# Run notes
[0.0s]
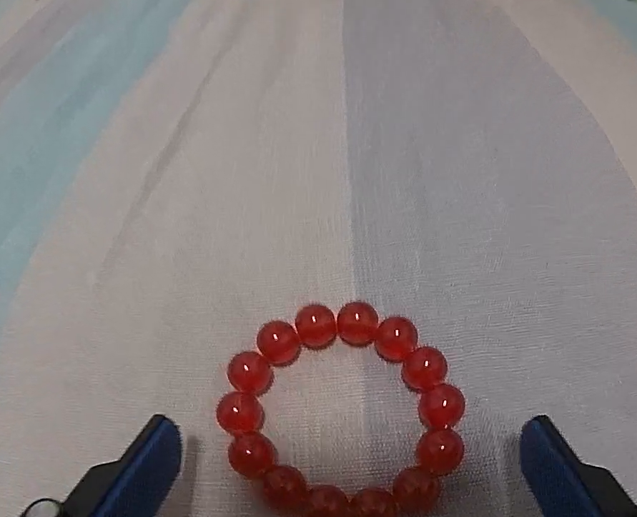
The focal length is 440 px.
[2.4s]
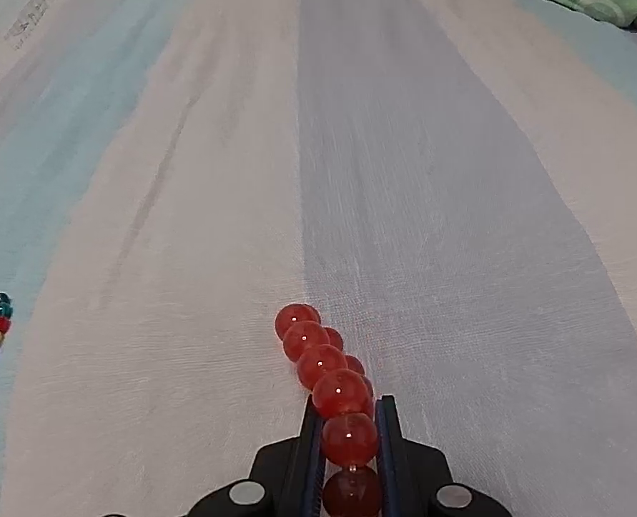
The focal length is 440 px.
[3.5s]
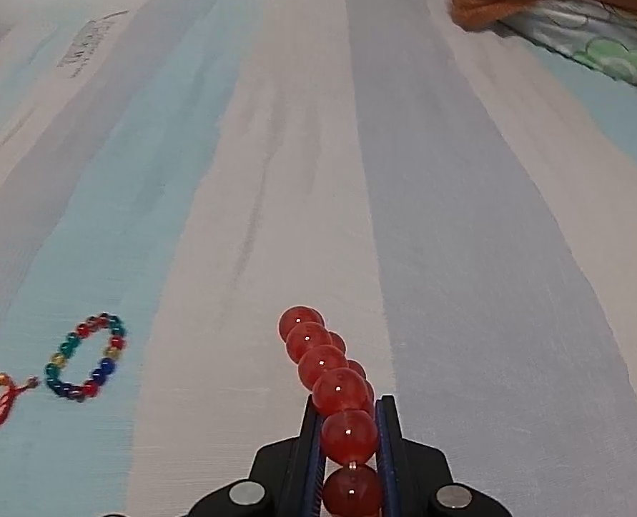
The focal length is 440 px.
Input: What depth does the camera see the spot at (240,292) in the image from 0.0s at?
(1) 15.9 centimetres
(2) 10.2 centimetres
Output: (1)
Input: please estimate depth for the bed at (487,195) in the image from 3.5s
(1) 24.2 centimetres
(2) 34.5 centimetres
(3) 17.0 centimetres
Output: (2)
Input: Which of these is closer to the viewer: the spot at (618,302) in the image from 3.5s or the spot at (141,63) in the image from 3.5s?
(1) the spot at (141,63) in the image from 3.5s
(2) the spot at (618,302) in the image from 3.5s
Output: (2)
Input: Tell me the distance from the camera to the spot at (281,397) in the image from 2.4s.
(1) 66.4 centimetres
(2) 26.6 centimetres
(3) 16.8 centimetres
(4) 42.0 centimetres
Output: (3)
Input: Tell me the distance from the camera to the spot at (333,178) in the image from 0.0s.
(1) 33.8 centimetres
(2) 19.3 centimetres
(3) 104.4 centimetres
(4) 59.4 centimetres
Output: (2)
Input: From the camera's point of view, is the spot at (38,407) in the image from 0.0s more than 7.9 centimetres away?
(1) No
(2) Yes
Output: (2)
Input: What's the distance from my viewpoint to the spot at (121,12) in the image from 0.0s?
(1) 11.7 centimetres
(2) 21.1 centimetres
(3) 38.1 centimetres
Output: (3)
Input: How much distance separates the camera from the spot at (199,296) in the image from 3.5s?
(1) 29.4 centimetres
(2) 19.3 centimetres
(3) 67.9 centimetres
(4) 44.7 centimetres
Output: (1)
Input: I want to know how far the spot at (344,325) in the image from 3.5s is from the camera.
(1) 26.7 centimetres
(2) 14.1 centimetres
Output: (1)
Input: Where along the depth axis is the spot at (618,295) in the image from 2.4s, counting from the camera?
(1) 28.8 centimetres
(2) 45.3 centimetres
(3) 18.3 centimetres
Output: (3)
